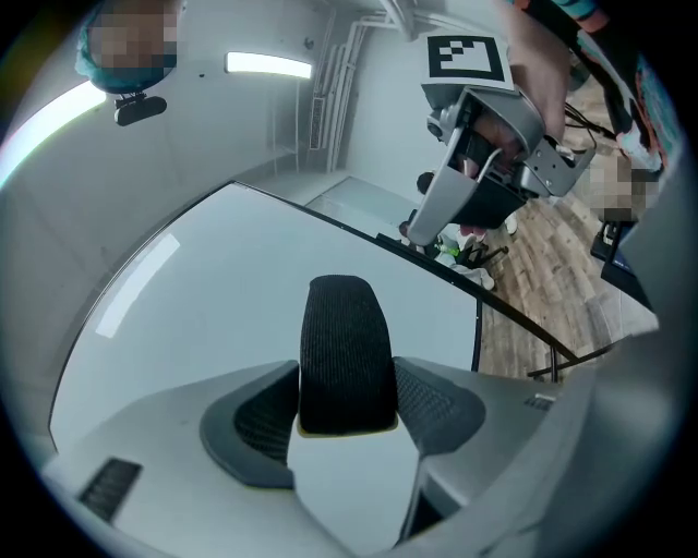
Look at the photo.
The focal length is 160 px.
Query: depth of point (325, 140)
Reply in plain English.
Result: The depth of point (325, 140) is 249.5cm.
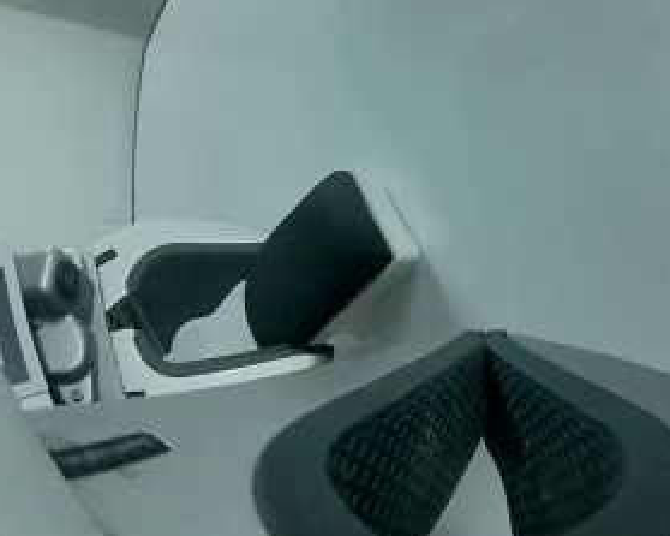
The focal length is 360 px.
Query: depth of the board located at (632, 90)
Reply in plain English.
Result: The depth of the board located at (632, 90) is 7.9cm.
